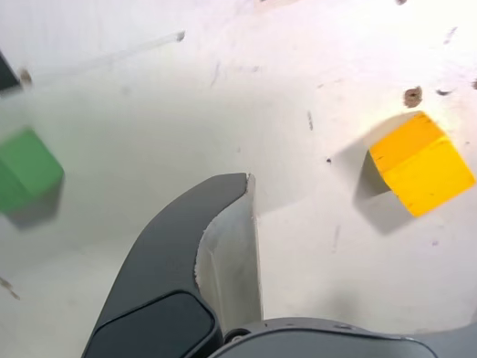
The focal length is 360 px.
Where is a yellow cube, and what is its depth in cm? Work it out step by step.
Pixel: (419, 163)
Endpoints: (396, 129), (445, 201)
Size in the image = √((445 - 396)² + (201 - 129)²) = 87 px
True size ≈ 5.3 cm
Distance from the camera = focal length · true size / size in the image = 360 · 5.3 / 87 = 21.9 cm
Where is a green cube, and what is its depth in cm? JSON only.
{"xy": [9, 176], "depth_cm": 23.1}
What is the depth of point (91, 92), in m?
0.237
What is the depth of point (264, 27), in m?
0.206
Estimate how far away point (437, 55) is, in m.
0.204
